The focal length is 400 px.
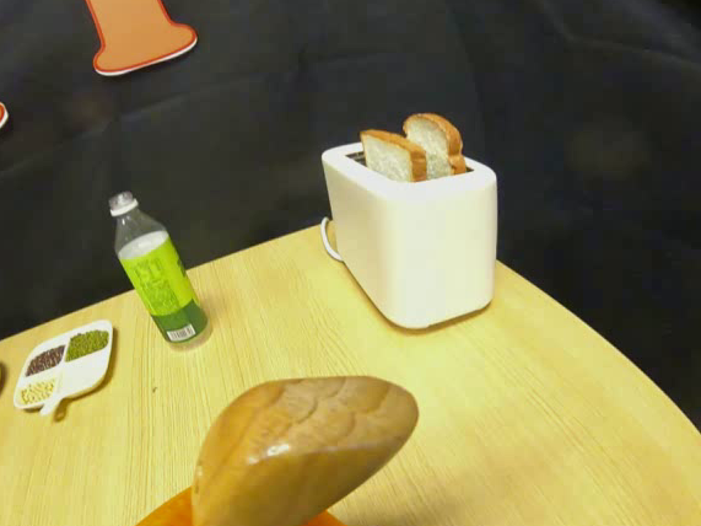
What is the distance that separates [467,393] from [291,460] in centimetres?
28.7

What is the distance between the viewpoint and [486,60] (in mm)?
602

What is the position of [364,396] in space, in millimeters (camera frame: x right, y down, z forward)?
(4, 30, 75)

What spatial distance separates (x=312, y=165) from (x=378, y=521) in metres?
0.590

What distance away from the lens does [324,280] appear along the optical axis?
51.3cm

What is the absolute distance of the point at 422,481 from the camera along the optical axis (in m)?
0.241

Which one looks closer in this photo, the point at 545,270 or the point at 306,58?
the point at 306,58

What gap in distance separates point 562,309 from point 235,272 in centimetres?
46.1

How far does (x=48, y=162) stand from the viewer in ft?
1.513

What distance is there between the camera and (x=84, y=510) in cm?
21.4

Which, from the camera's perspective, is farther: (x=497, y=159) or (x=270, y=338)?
(x=497, y=159)

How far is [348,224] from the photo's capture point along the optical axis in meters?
0.445

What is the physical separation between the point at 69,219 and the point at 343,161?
460 millimetres

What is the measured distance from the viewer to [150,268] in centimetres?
36.5

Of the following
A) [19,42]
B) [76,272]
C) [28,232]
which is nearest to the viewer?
[19,42]

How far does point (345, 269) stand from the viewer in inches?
20.83

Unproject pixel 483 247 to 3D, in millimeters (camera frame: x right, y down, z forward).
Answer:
(126, -19, 353)
